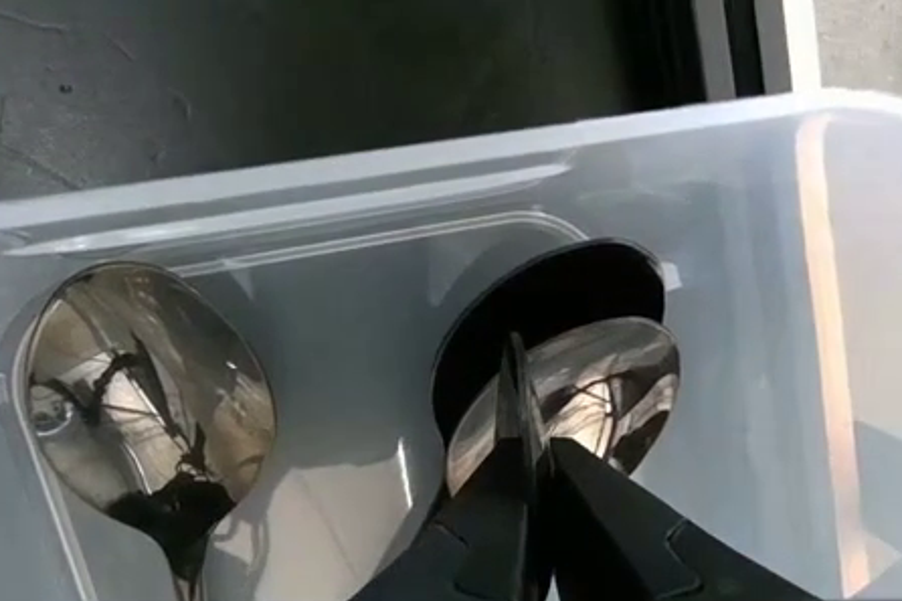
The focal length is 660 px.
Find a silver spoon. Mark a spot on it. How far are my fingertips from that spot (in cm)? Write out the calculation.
Where the fingertips would meet: at (554, 474), depth ≈ 10.9 cm
Silver spoon: at (152, 411), depth ≈ 11.9 cm
Ahead = object depth − fingertip depth = 11.9 − 10.9 = 1.0 cm
Right of the fingertips ≈ -7.2 cm
Down from the fingertips ≈ -1.0 cm
Total distance = √(ahead² + right² + down²) = √(1.0² + (-7.2)² + (-1.0)²) = 7.3 cm
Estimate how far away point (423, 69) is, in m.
0.14
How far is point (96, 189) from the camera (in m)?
0.13
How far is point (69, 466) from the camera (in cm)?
11.6
